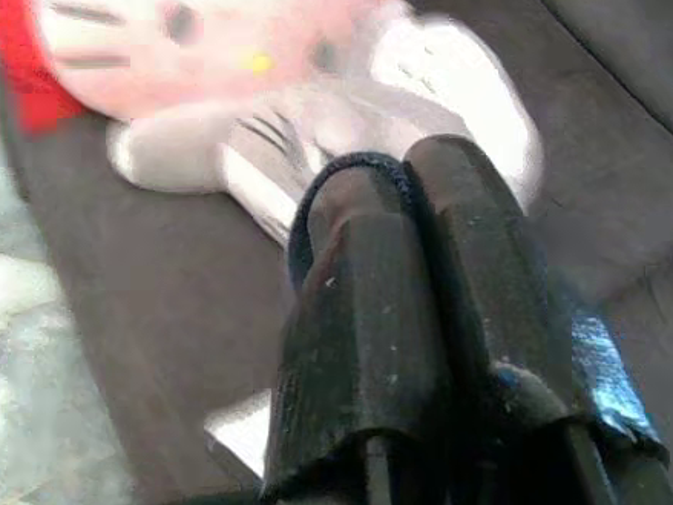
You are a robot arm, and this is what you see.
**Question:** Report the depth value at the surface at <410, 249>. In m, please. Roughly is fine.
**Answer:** Its depth is about 0.07 m.

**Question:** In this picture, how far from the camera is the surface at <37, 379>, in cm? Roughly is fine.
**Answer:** 83 cm from the camera.

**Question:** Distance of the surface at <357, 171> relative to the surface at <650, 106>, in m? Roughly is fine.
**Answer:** They're about 0.85 m apart.

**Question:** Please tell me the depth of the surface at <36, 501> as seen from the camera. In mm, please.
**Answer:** About 815 mm.

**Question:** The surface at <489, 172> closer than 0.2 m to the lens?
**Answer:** yes

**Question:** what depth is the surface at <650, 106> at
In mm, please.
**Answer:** Depth: 810 mm.

